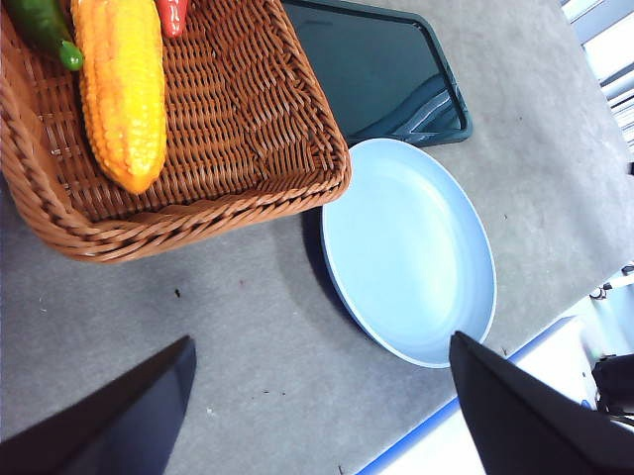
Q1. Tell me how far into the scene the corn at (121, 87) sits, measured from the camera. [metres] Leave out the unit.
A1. 0.239

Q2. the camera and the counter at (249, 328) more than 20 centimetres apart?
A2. yes

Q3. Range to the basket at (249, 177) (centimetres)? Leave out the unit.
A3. 32.1

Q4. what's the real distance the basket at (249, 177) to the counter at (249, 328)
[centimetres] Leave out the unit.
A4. 10.6

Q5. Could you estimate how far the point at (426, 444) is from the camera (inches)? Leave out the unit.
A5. 13.6

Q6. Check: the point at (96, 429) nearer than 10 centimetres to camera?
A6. yes

